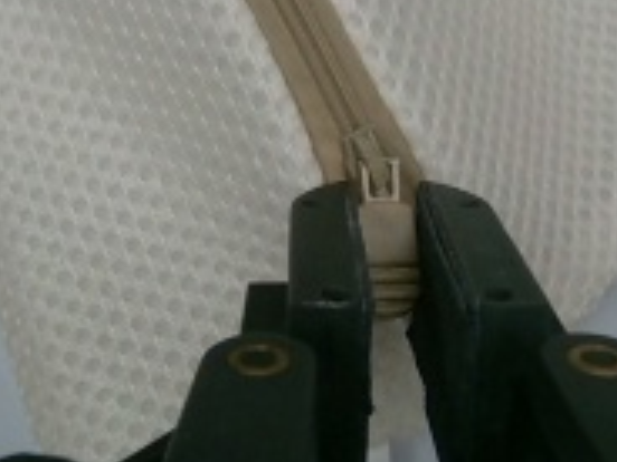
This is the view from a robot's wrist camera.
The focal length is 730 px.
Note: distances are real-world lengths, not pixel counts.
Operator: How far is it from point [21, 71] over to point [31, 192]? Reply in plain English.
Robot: Measured point to point, point [21, 71] and point [31, 192] are 1.9 centimetres apart.
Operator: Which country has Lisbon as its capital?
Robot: Portugal
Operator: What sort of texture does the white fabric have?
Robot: A mesh with small holes
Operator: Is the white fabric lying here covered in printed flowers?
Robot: No, the fabric is plain, with no flowers printed on it.
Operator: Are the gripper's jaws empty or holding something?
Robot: They are holding the tan pull tab of a zipper.
